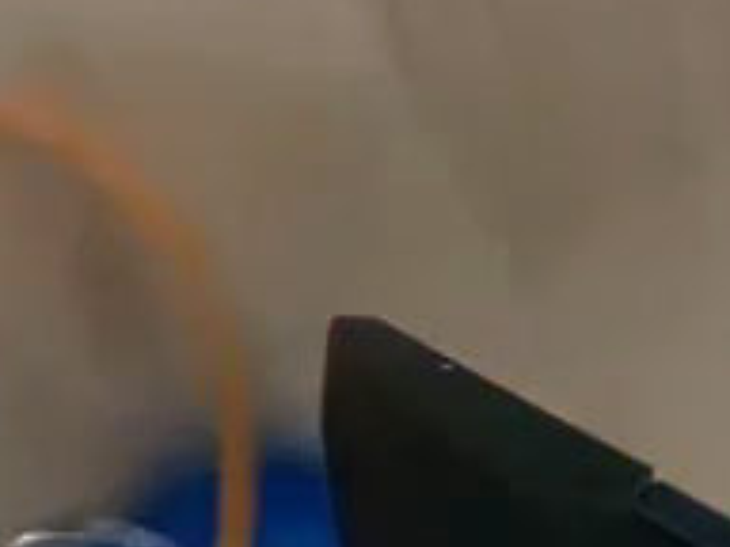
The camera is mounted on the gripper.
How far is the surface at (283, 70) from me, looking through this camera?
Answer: 11.5 cm
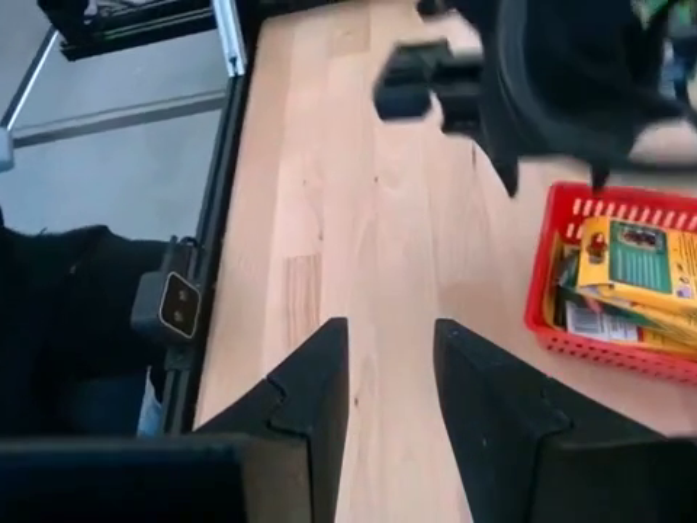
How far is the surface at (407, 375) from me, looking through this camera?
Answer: 33.4 cm
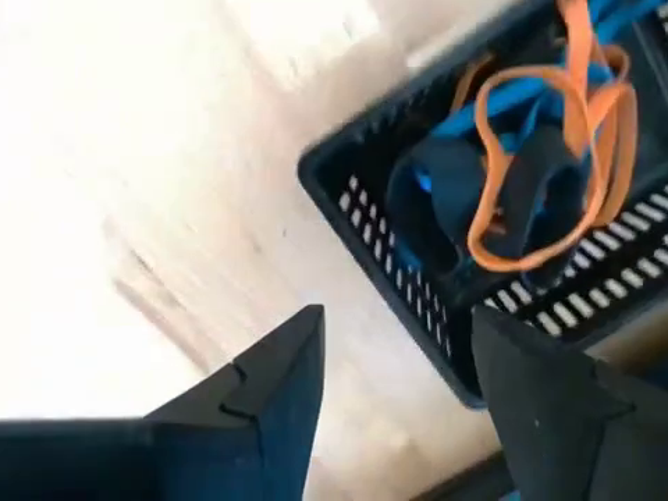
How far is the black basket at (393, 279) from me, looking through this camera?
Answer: 15.4 cm
